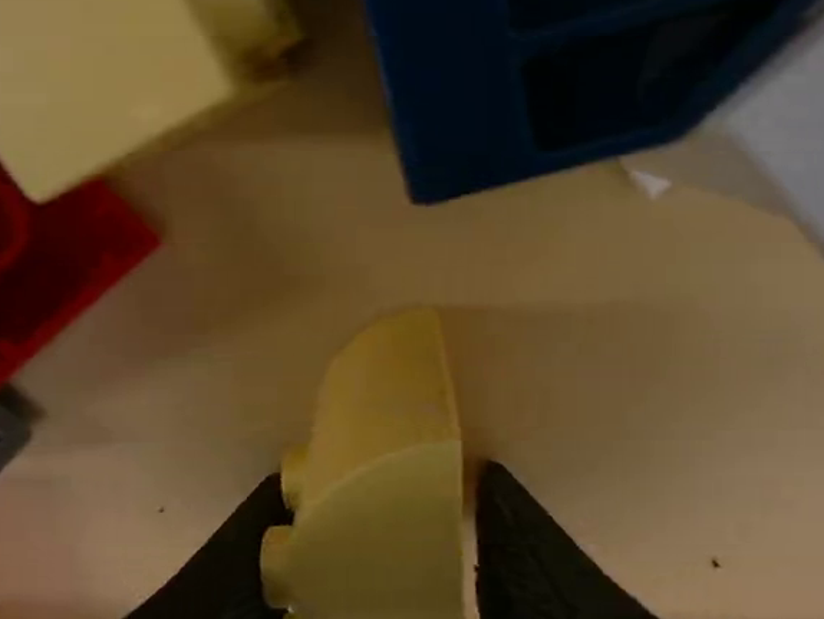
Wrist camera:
What's the spacing between the jaw tips and the small yellow block seen at (x=384, y=533)?
[A] 6.5 cm
[B] 1.5 cm
[C] 3.1 cm
[D] 0.7 cm
C
Relative to my fingertips, how far to the side is the dark blue block seen at (x=462, y=88)?
0.5 cm right
Which way in the onboard image, up or down, gets the tool pointing at the dark blue block seen at (x=462, y=88)?
[A] down
[B] up
B
